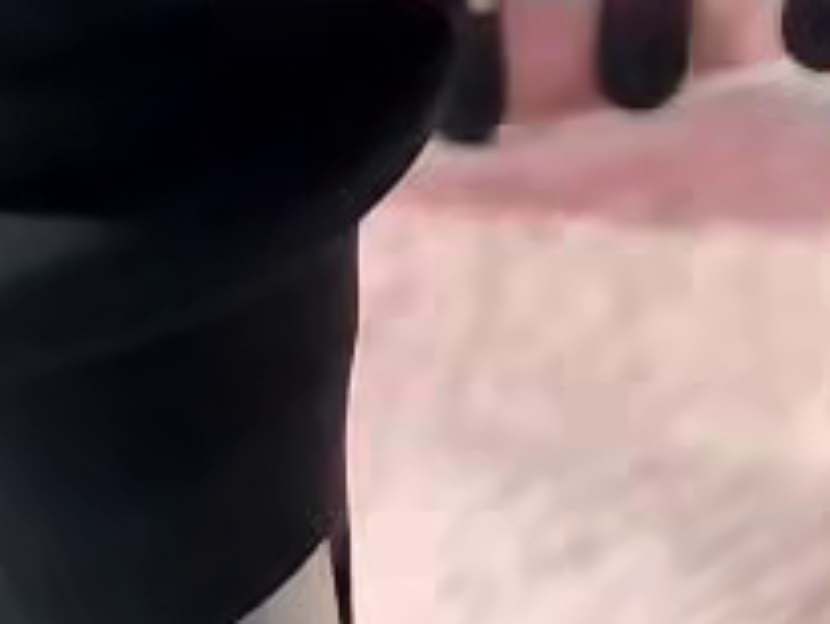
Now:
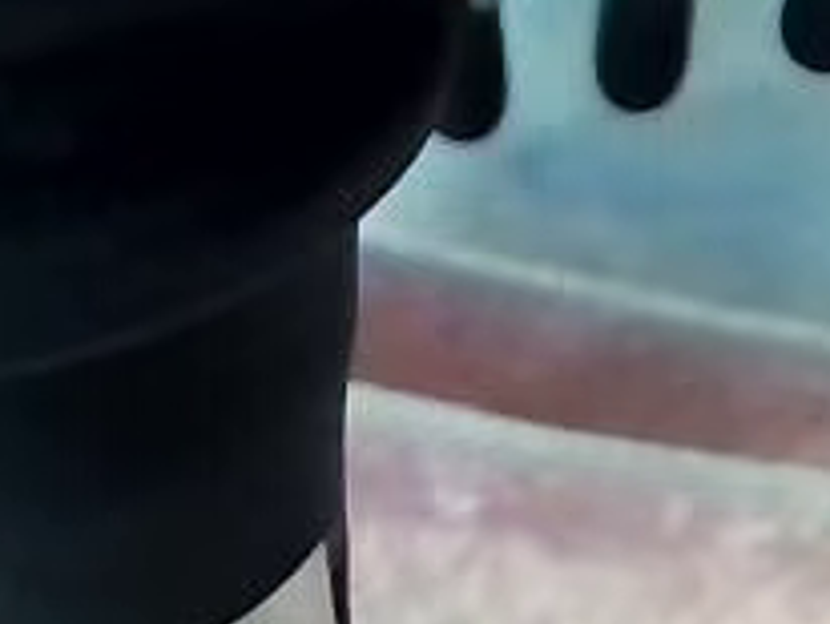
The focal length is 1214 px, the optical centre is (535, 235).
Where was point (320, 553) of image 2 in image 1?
on the gripper
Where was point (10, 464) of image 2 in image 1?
on the gripper
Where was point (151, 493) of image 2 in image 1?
on the gripper
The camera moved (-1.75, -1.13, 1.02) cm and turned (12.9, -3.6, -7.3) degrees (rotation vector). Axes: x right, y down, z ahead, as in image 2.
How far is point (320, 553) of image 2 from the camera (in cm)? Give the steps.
Match in image 1: it moves with the camera, so can't triangulate
Estimated depth ≈ 8.0 cm
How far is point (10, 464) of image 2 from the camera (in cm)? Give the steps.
Match in image 1: it moves with the camera, so can't triangulate
Estimated depth ≈ 6.3 cm
